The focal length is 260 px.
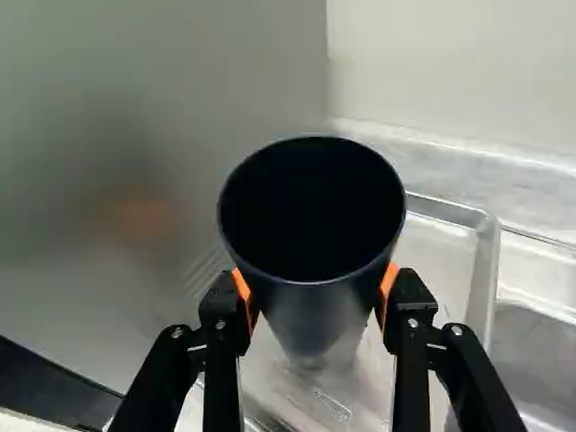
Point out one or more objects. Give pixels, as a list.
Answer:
- cup (321, 315)

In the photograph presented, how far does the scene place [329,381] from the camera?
0.219 metres

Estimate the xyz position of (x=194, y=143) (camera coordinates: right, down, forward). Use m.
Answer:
(-0.064, -0.050, 0.185)

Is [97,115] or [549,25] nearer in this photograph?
[97,115]

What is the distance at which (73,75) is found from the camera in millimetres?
122

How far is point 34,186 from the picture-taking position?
0.124 metres

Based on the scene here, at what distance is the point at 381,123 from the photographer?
1.222ft

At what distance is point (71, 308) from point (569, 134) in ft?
1.541

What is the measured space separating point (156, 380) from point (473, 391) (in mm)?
120

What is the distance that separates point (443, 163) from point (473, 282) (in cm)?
16.0

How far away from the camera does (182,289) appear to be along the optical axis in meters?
0.218

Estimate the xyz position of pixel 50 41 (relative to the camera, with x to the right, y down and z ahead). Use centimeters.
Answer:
(-9.8, -7.2, 11.2)

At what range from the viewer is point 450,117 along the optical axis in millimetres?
316

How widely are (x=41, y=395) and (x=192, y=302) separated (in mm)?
100

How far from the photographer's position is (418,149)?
1.117ft

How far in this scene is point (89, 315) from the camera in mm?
163

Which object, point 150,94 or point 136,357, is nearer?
point 150,94

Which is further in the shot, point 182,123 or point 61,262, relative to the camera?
point 182,123
